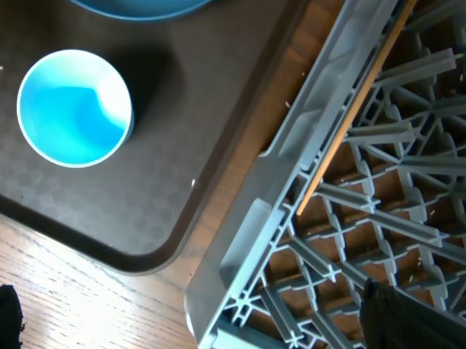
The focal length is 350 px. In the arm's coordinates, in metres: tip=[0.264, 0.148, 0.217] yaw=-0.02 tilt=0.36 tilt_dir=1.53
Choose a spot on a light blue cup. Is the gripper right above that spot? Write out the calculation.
Light blue cup: at (74, 105)
Going straight down, the gripper lands at: (183, 210)
Offset right in the image: about -0.087 m
Offset up in the image: about 0.088 m
Image right, in the arm's axes = (cos(yaw), sin(yaw)) = (cos(-0.02), sin(-0.02)) = (1.000, -0.020)
Image up, in the arm's axes = (-sin(yaw), cos(yaw)) = (0.020, 1.000)
Move = offset right * image right + offset up * image up = -0.087 * (1.000, -0.020) + 0.088 * (0.020, 1.000) = (-0.085, 0.090) m
Target = tip + move = (0.264, 0.148) + (-0.085, 0.090) = (0.179, 0.238) m
Length of the move = sqrt((-0.085)^2 + 0.090^2) = 0.124 m
Lined up (within 0.02 m)? 0.124 >= 0.02, so no
